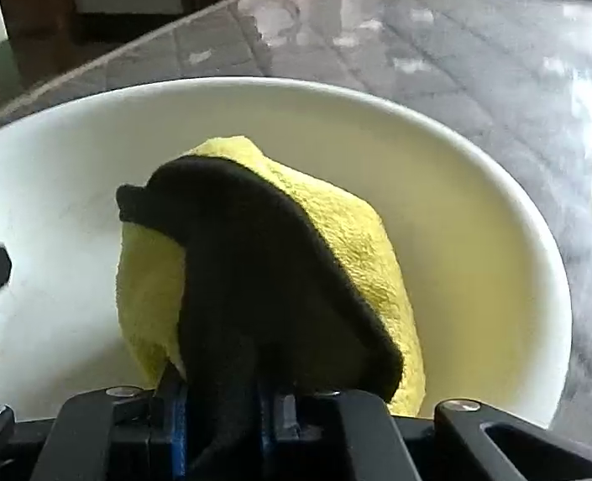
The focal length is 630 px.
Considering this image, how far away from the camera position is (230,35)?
48.0cm

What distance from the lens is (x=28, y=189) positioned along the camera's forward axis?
23.0 centimetres

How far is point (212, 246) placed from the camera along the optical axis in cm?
11.5

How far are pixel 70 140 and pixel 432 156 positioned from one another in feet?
0.462

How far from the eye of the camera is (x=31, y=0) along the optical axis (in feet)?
8.917

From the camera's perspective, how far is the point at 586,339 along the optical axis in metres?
0.192

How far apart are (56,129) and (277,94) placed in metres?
0.091

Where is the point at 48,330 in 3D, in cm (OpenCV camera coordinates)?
(-8.5, 3.2, 20.6)

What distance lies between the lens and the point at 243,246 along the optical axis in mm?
114

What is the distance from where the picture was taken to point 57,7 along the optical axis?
1799 mm

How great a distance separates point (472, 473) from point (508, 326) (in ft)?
0.291

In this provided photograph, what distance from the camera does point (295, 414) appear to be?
9.9 centimetres

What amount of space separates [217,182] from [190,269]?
17 millimetres

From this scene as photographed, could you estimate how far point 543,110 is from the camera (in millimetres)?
331

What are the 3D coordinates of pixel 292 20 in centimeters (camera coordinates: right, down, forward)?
(-0.1, -18.2, 50.2)

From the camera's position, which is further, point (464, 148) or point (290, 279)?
point (464, 148)

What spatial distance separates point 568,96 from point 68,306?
29.6 centimetres

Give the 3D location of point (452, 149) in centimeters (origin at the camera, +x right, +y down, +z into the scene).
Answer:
(5.4, -3.0, 20.9)

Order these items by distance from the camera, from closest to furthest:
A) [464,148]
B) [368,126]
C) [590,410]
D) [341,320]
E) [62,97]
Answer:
[341,320] < [590,410] < [464,148] < [368,126] < [62,97]

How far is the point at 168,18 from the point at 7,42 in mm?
1128

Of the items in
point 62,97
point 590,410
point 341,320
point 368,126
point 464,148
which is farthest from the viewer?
point 62,97

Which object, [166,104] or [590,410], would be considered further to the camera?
[166,104]

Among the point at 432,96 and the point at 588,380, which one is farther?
the point at 432,96
